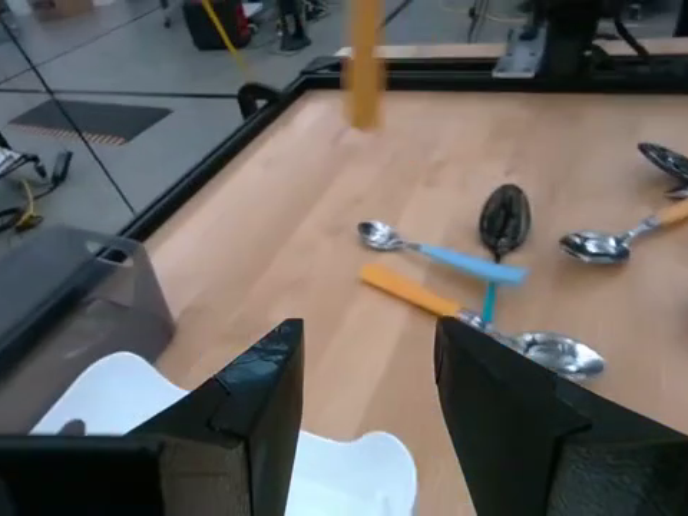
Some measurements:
Question: Give me the depth of the surface at (207, 98). Give it in meters.
Answer: 3.082

Question: Give me the depth of the surface at (230, 483). Give it in meters.
Answer: 0.051

Question: Give me the depth of the surface at (562, 240). Give it in meters.
Answer: 0.365

Question: Give me the depth of the surface at (364, 427). Give it in meters.
Answer: 0.294

Question: Give me the depth of the surface at (234, 113). Give it in meters.
Answer: 2.802

Question: Give me the depth of the surface at (343, 393). Give it in meters.
Answer: 0.316

